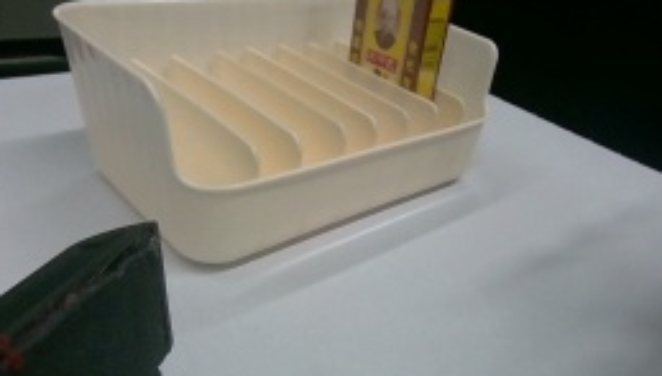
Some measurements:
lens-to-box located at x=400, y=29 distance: 34 centimeters
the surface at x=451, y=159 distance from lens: 36 centimeters
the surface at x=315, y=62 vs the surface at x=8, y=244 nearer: the surface at x=8, y=244
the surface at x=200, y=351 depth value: 23 centimeters
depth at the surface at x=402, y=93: 35 centimeters
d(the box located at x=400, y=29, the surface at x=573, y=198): 17 centimeters
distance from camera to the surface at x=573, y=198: 39 centimeters
